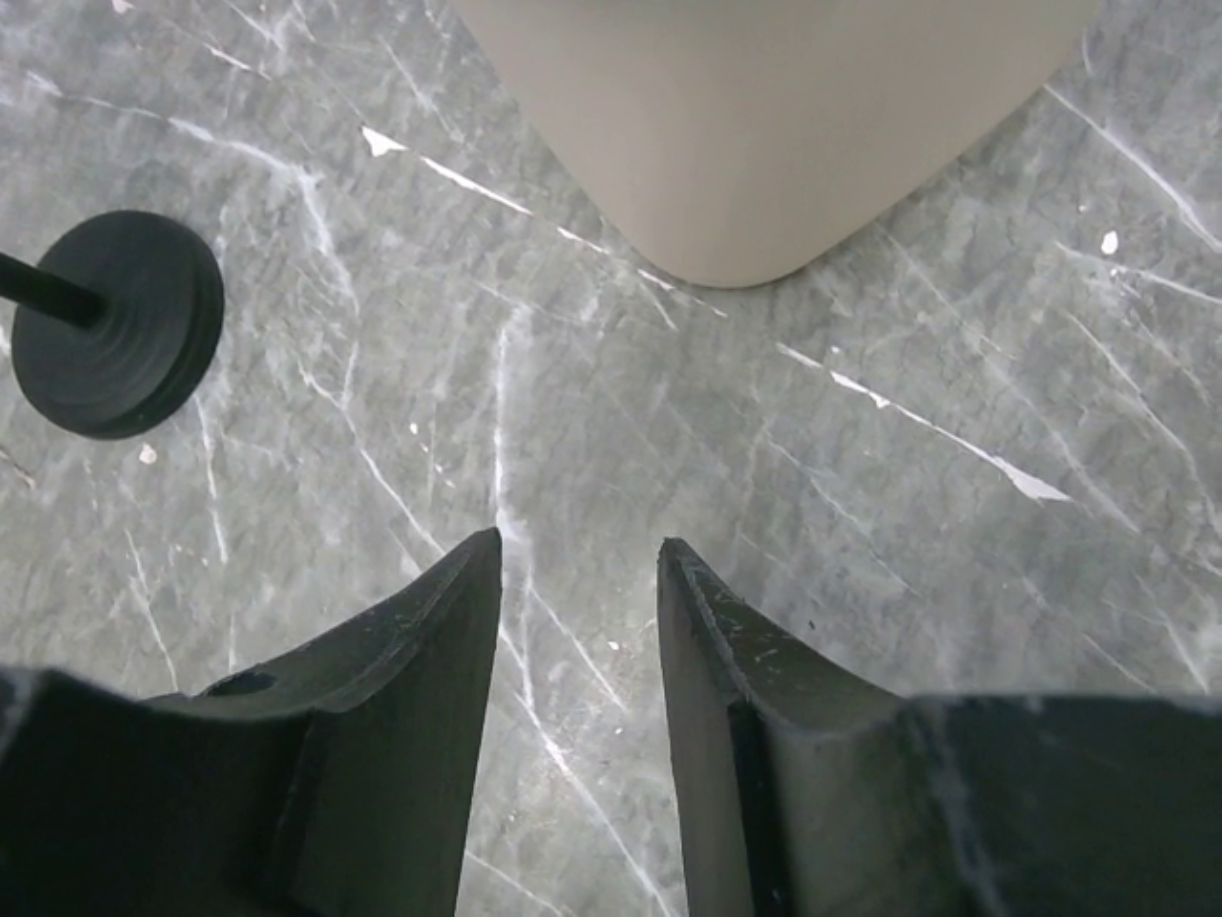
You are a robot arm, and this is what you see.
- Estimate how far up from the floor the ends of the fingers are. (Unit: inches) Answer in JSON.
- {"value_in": 5.0}
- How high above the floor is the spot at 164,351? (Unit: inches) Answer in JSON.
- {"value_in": 0.6}
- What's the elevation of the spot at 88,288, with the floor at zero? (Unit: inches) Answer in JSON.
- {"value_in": 0.8}
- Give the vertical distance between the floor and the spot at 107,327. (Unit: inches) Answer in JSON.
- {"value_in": 0.8}
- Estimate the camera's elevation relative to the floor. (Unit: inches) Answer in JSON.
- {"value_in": 10.7}
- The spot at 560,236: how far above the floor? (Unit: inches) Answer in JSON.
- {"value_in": 0.0}
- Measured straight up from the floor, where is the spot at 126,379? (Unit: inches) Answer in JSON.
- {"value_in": 0.6}
